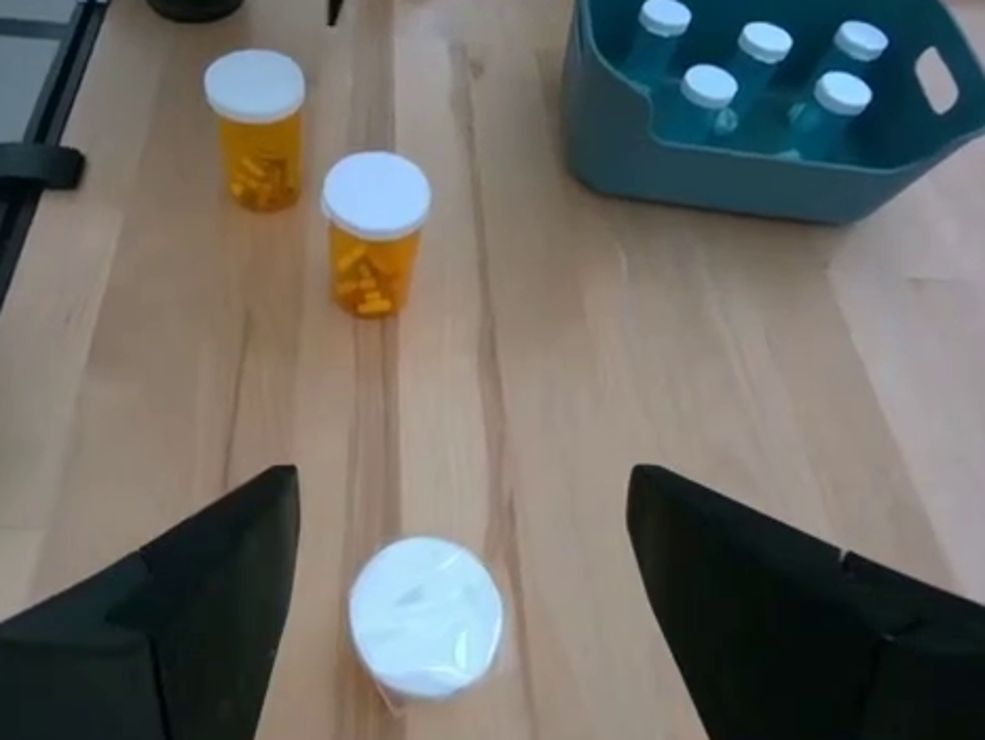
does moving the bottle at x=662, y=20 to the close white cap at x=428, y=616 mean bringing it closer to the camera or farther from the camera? Closer.
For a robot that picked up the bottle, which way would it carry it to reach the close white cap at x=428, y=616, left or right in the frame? Left.
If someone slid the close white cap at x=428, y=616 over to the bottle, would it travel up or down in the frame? Up.
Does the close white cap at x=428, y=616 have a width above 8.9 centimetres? Nope.
